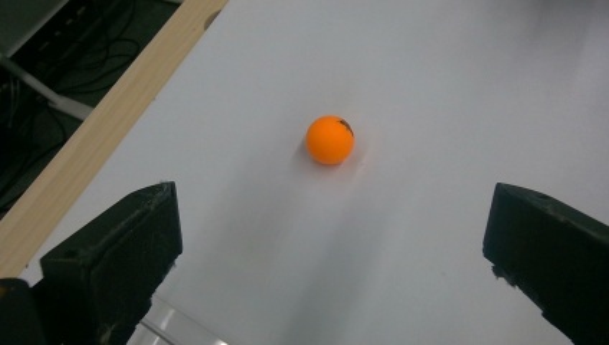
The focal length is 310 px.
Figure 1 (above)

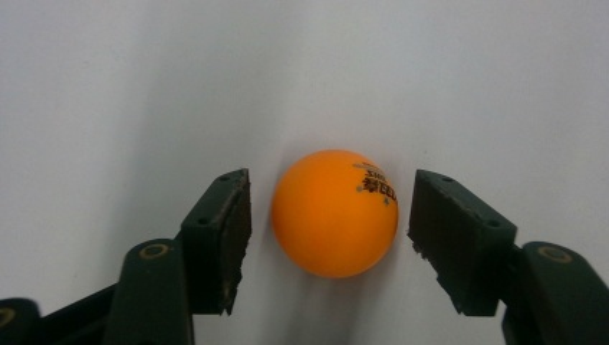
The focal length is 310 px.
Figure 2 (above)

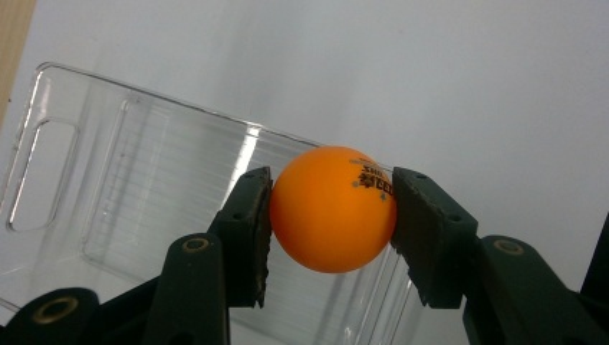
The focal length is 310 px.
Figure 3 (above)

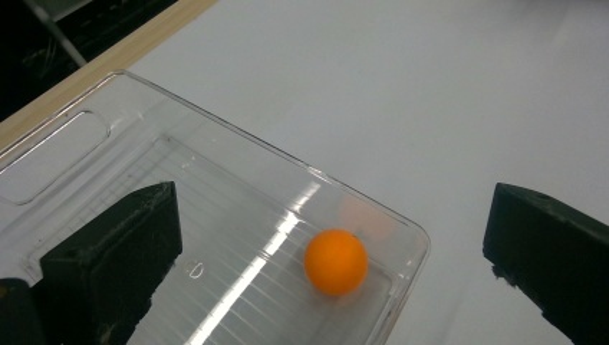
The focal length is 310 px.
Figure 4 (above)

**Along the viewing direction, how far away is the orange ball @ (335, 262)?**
As far as I can tell, the orange ball @ (335, 262) is 18.2 cm from the camera.

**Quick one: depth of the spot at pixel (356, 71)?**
Along the camera's viewing axis, the spot at pixel (356, 71) is 33.9 cm out.

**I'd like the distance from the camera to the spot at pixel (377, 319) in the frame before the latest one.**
The spot at pixel (377, 319) in the frame before the latest one has a depth from the camera of 23.8 cm.

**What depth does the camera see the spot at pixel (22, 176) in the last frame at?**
The distance from the camera to the spot at pixel (22, 176) in the last frame is 27.2 cm.

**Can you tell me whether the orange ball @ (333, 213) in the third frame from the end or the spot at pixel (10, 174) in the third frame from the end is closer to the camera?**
In the comparison between the orange ball @ (333, 213) in the third frame from the end and the spot at pixel (10, 174) in the third frame from the end, the closer to the camera is the orange ball @ (333, 213) in the third frame from the end.

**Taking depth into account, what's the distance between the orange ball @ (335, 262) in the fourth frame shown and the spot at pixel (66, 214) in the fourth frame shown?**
The Euclidean distance from the orange ball @ (335, 262) in the fourth frame shown to the spot at pixel (66, 214) in the fourth frame shown measures 24.5 cm.

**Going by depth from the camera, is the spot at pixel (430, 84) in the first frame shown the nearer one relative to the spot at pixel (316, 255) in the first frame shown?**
no

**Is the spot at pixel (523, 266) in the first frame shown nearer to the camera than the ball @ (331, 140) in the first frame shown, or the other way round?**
Between the ball @ (331, 140) in the first frame shown and the spot at pixel (523, 266) in the first frame shown, the lens is nearest to the spot at pixel (523, 266) in the first frame shown.

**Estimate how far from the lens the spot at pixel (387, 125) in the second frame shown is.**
The depth of the spot at pixel (387, 125) in the second frame shown is 12.7 cm.

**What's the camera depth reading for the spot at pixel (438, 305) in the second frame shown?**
Looking through the camera, the spot at pixel (438, 305) in the second frame shown is about 12.0 cm away.

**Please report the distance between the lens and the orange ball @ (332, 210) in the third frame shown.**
The distance from the camera to the orange ball @ (332, 210) in the third frame shown comes out to 7.6 cm.

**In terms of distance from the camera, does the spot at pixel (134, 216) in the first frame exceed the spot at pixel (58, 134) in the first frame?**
no

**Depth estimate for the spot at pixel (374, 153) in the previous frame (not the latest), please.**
The spot at pixel (374, 153) in the previous frame (not the latest) is at a depth of 24.1 cm.

